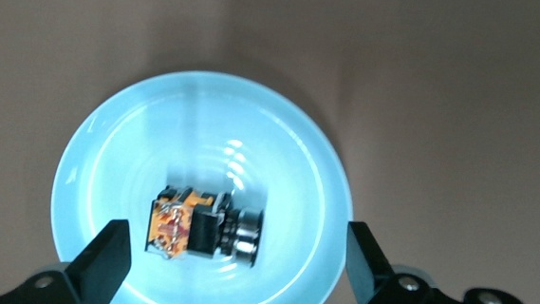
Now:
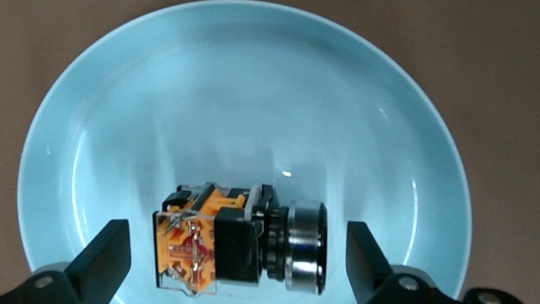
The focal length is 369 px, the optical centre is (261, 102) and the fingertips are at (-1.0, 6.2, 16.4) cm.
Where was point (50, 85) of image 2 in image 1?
[78, 126]
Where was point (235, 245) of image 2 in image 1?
[203, 229]
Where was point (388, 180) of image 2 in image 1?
[307, 200]
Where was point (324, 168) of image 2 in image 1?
[267, 188]
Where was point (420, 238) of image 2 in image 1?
[324, 231]
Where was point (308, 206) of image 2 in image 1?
[253, 211]
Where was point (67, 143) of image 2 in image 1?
[88, 161]
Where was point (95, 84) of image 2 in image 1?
[111, 122]
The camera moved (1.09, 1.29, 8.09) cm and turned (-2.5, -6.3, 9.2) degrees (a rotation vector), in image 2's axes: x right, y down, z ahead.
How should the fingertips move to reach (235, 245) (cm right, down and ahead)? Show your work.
Match in image 1: (203, 229)
Lens distortion: small
With the camera's turn undone = (203, 229) rotated by (2.5, 6.3, -9.2) degrees = (264, 215)
Disparity in y = 215 − 245 = -30 px
Pixels from centre = 215 − 102 = 113 px
Depth = (focal length × move down − pixels from centre × move ahead) / disparity = (369 × 1.29 − 113 × 8.09) / (-30) = (476.01 − 914.17) / (-30) = -438.16 / (-30) = 14.6 cm
Right of the camera = (x − centre x) × depth / focal length = (235 − 261) × 14.6 / 369 = -1.0 cm
Down from the camera = (y − centre y) × depth / focal length = (245 − 102) × 14.6 / 369 = 5.7 cm
From the fingertips = (right, down, depth) − fingertips = (-1.0, 5.7, 14.6) − (-1.0, 6.2, 16.4) = (0.0, -0.5, -1.8) cm
If I closed now, would that point be between the fingertips? yes
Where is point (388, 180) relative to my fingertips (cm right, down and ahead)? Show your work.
Match in image 1: (307, 200)
Lens distortion: small
With the camera's turn undone = (307, 200) rotated by (2.5, 6.3, -9.2) degrees = (362, 173)
Disparity in x = 362 − 388 = -26 px
Pixels from centre = 362 − 261 = 101 px
Depth = (focal length × move right − pixels from centre × move ahead) / disparity = (369 × 1.09 − 101 × 8.09) / (-26) = (402.21 − 817.09) / (-26) = -414.88 / (-26) = 16.0 cm
Right of the camera = (x − centre x) × depth / focal length = (388 − 261) × 16.0 / 369 = 5.5 cm
Down from the camera = (y − centre y) × depth / focal length = (180 − 102) × 16.0 / 369 = 3.4 cm
From the fingertips = (right, down, depth) − fingertips = (5.5, 3.4, 16.0) − (-1.0, 6.2, 16.4) = (6.5, -2.8, -0.4) cm
If I closed now, would that point be between the fingertips? no
